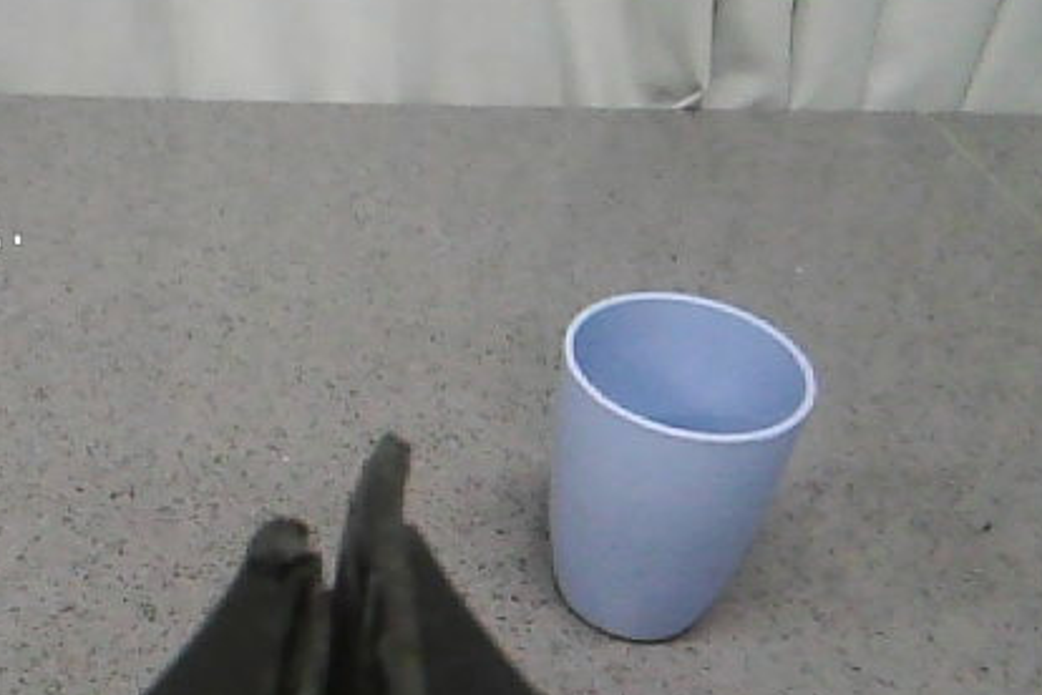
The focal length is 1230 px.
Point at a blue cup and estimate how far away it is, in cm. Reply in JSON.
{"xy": [688, 399], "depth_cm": 43.9}
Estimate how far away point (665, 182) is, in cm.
72.2
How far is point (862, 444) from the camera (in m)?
0.531
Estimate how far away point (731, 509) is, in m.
0.385
